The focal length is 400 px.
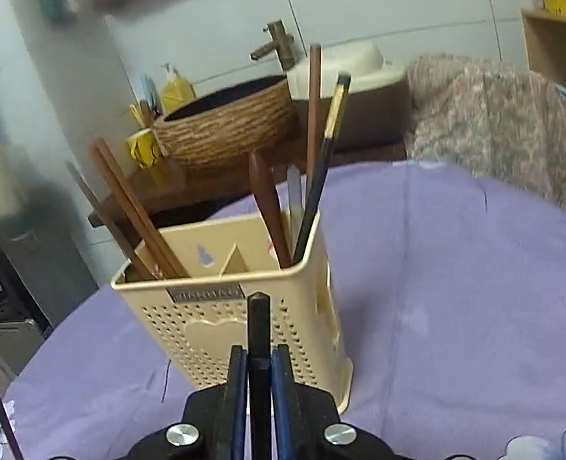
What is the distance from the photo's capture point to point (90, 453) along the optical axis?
30.8 centimetres

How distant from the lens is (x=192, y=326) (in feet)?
0.861

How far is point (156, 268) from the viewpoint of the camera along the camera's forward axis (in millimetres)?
304

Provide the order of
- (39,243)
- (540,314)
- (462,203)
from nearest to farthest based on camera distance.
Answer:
(540,314), (462,203), (39,243)

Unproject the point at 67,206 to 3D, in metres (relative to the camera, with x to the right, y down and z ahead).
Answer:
(-0.619, -0.077, 1.036)

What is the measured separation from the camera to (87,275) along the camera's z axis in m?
1.145

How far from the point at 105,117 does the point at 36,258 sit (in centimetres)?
47.0

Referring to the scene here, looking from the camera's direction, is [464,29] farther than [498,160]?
Yes

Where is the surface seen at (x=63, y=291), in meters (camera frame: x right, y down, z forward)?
(-0.638, 0.172, 1.028)

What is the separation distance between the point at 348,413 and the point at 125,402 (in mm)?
229

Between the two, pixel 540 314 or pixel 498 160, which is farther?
pixel 498 160

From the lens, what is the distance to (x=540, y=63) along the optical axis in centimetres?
96.9

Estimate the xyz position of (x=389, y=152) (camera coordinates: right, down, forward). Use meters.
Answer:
(0.211, -0.154, 0.761)

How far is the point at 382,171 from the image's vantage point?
1.974 ft

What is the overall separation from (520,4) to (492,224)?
3.148ft

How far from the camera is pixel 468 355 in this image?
299 mm

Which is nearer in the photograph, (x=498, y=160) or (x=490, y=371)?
(x=490, y=371)

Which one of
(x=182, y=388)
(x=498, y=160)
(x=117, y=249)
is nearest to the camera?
(x=182, y=388)

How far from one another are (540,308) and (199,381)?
31.6cm

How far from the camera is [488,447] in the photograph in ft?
0.739

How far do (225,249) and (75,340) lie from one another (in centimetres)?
32.6

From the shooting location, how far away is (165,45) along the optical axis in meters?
1.156

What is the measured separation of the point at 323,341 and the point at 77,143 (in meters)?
0.973
